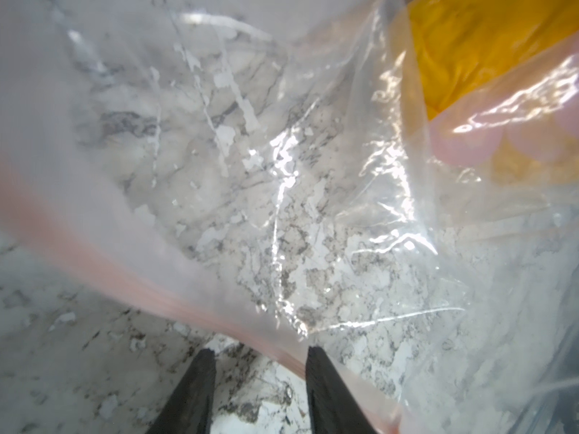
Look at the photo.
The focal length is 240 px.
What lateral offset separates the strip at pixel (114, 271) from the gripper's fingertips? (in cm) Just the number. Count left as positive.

+4.8

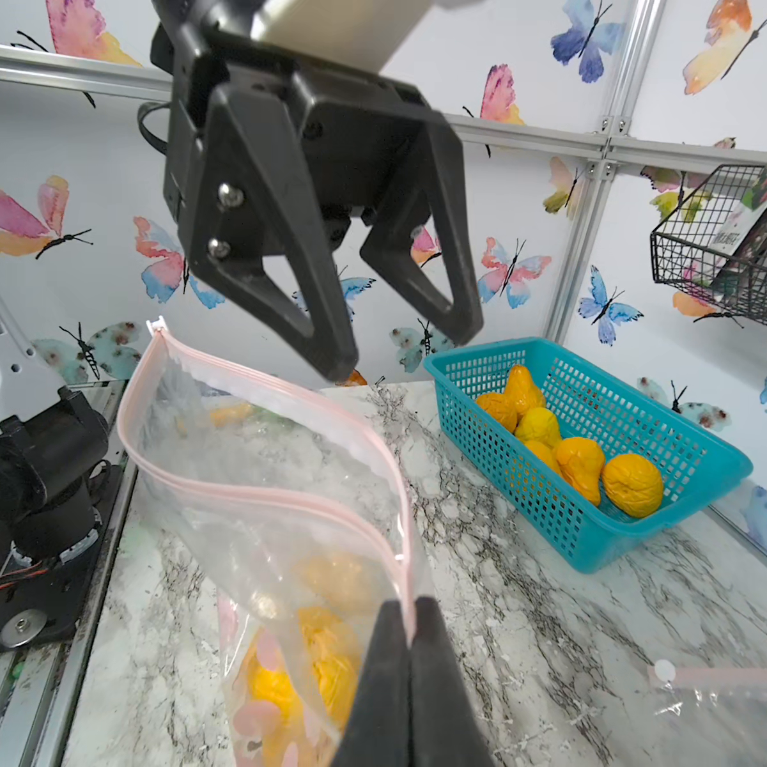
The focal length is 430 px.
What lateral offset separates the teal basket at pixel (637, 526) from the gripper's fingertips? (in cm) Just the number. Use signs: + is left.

-21.3

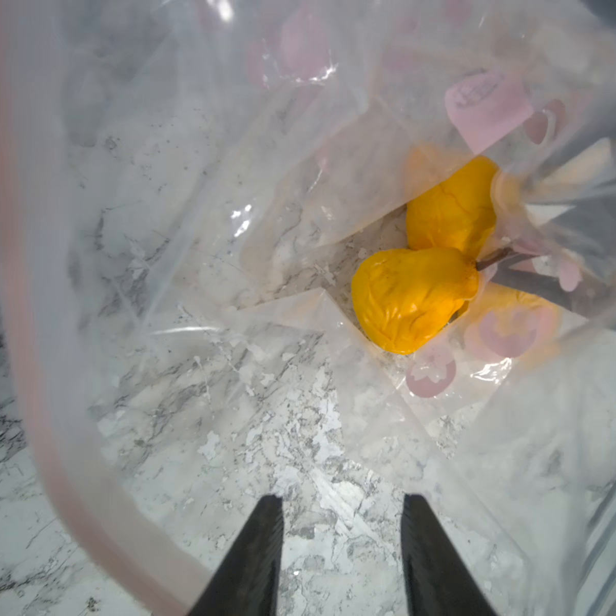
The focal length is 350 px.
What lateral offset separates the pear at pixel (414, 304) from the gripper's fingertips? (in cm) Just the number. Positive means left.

-4.9

